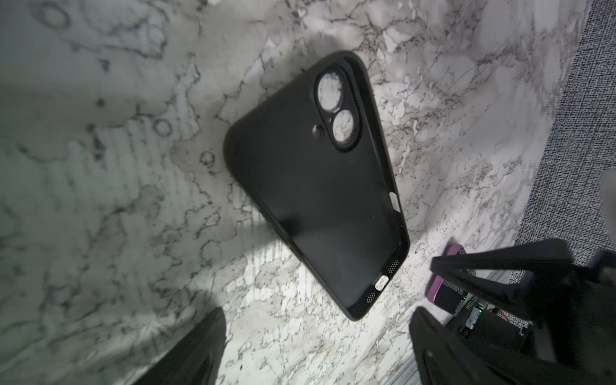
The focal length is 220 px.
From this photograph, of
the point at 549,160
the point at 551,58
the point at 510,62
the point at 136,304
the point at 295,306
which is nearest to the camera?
the point at 136,304

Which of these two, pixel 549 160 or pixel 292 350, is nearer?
pixel 292 350

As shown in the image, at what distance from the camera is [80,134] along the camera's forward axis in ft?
0.199

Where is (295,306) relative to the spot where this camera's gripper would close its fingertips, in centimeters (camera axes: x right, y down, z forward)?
(-1.1, 1.0, 3.4)

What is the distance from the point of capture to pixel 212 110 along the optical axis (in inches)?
3.08

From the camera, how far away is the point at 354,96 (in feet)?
0.370

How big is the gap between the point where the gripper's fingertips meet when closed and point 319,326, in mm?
61

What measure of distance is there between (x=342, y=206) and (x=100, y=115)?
106 millimetres

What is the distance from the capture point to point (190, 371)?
69 millimetres

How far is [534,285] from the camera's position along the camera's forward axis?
147 millimetres

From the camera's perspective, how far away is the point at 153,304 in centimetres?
8.2

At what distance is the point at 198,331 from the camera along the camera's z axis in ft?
0.250

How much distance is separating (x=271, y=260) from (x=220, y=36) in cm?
9.0

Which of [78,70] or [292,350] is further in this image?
[292,350]

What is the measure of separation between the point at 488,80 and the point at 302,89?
0.698ft

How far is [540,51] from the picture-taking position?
0.889 ft

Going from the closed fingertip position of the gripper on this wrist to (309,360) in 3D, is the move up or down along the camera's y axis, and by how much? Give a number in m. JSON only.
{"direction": "down", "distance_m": 0.054}

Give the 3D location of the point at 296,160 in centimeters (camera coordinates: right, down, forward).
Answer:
(-0.9, -1.6, 10.2)

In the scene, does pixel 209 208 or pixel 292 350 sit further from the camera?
pixel 292 350

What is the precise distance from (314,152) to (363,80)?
0.142 ft

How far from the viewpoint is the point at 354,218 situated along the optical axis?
0.136 metres

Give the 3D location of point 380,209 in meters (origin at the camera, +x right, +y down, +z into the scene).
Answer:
(0.045, 0.008, 0.150)

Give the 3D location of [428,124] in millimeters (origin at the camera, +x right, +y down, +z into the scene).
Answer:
(85, -51, 164)

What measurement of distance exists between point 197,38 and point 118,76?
0.026 metres

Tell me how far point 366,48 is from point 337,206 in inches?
3.13

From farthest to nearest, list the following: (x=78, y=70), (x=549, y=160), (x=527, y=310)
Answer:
(x=549, y=160) > (x=527, y=310) > (x=78, y=70)

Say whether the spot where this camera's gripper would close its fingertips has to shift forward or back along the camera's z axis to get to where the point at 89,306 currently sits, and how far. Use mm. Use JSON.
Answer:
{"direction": "back", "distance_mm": 23}
